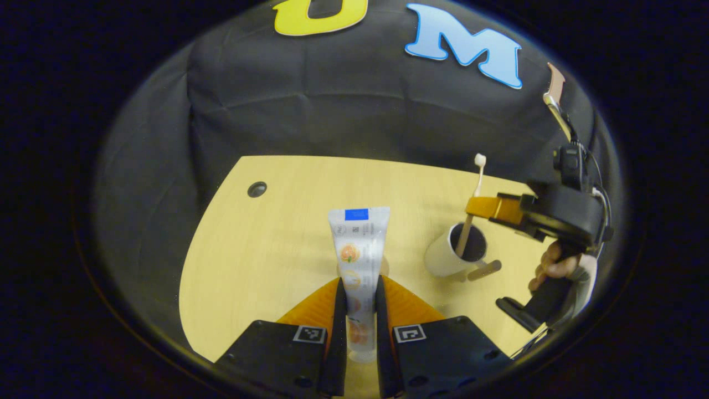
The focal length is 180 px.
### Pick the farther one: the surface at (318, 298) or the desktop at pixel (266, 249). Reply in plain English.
I'd go with the desktop at pixel (266, 249).

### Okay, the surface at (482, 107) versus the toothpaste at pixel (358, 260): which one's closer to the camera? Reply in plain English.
The toothpaste at pixel (358, 260) is closer to the camera.

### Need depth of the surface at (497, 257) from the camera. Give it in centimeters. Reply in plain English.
Looks like 27.5 centimetres.

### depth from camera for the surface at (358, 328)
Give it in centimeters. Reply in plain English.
Around 10.8 centimetres.

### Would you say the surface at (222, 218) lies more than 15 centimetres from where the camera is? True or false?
True

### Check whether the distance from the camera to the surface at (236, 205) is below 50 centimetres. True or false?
True

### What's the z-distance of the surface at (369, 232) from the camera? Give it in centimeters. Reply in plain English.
Approximately 10.2 centimetres.

